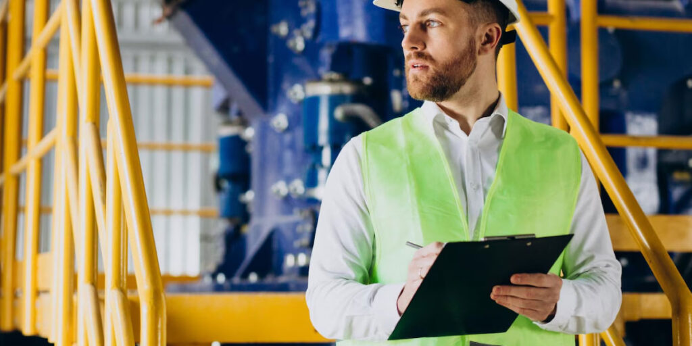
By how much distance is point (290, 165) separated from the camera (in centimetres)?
536

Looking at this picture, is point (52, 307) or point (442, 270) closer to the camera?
point (442, 270)

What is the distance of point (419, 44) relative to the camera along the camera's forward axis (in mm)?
1997

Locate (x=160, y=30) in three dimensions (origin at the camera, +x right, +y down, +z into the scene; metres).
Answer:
(-3.55, -2.73, 15.65)

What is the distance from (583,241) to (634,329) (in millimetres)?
2311

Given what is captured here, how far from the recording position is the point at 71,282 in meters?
3.25

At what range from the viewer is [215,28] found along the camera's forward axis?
577 centimetres

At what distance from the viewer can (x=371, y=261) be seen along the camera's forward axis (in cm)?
206

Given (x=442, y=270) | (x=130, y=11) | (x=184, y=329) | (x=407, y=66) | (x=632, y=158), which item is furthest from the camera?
(x=130, y=11)

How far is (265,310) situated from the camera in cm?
305

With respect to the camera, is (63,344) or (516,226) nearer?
(516,226)

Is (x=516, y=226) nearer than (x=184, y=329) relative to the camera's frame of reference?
Yes

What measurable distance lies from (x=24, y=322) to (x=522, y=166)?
2775 millimetres

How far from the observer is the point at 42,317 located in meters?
3.81

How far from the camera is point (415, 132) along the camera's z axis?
210 centimetres

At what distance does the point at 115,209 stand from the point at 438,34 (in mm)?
1245

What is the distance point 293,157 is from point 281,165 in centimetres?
13

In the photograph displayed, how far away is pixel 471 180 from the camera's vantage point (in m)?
2.05

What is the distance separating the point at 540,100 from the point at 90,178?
7.98 ft

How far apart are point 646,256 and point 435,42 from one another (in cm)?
111

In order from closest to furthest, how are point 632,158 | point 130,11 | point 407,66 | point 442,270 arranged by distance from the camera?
1. point 442,270
2. point 407,66
3. point 632,158
4. point 130,11

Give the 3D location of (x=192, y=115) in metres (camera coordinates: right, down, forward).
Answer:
(-2.98, -1.12, 15.94)

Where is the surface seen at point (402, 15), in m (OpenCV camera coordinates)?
(0.14, -0.39, 2.05)
